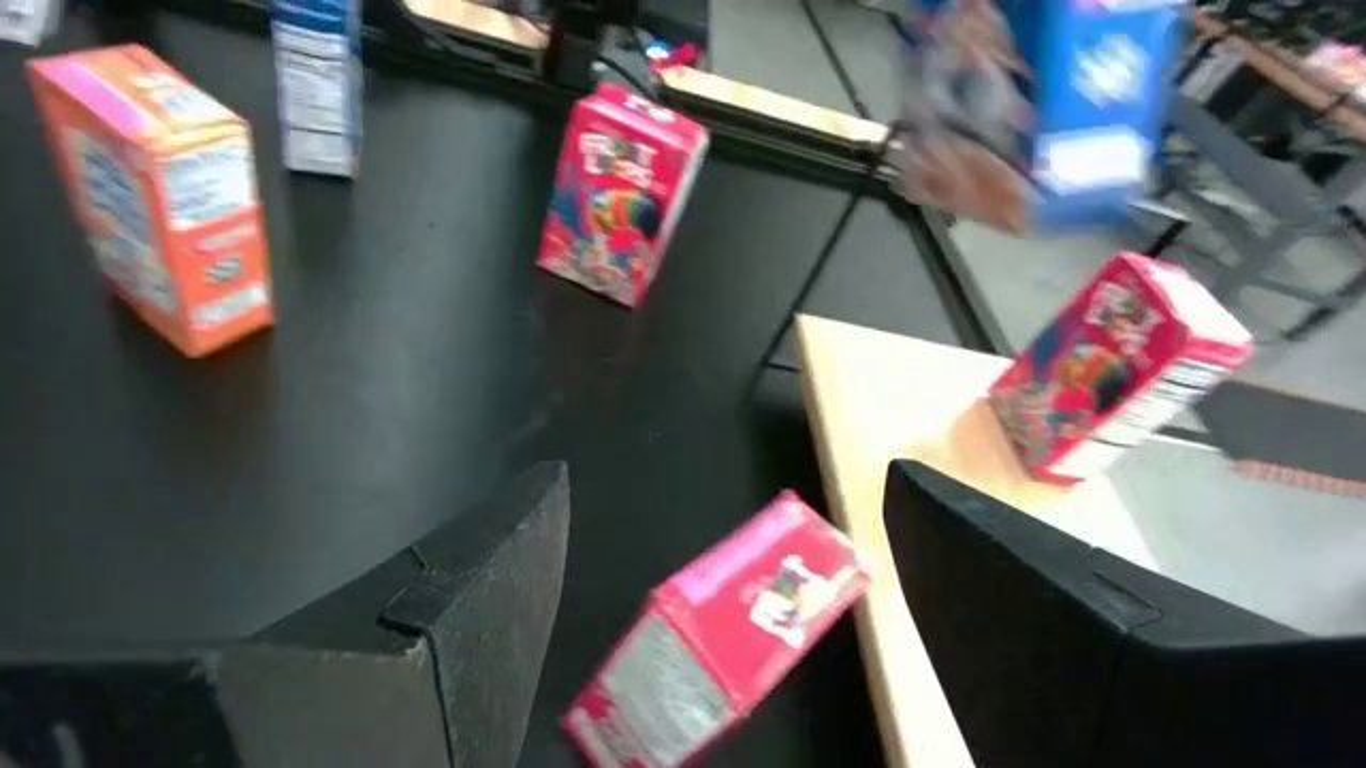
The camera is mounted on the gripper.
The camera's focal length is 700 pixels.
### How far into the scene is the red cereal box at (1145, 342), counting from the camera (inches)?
14.2 in

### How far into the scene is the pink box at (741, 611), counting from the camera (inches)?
8.1 in

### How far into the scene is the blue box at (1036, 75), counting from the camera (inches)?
8.2 in

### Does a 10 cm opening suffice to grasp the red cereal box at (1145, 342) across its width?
yep

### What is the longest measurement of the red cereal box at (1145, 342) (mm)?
133 mm

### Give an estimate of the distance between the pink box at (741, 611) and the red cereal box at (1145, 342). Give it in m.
0.287 m

